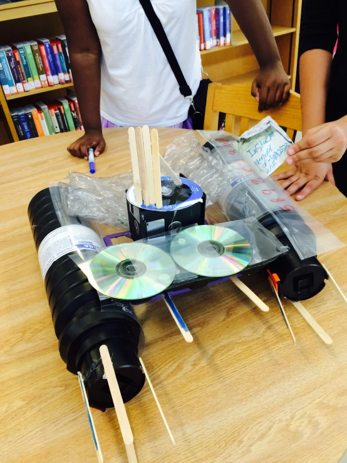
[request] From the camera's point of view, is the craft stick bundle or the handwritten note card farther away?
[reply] handwritten note card
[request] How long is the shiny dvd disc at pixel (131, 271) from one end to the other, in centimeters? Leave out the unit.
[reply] 12.2
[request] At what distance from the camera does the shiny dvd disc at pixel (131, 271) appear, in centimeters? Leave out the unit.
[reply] 76.1
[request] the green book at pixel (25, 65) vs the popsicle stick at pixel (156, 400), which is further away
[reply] green book
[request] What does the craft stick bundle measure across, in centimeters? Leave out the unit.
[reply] 4.9
